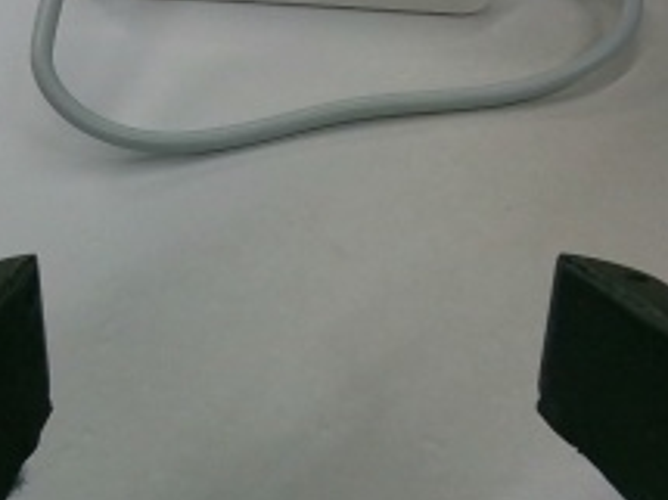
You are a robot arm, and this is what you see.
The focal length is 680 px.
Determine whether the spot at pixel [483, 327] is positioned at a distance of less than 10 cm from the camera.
no
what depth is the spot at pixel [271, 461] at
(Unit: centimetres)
16
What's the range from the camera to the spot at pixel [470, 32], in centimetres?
25
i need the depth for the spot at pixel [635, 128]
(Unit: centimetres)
23
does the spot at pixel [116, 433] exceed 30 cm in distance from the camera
no
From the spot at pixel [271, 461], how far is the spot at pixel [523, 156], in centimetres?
12
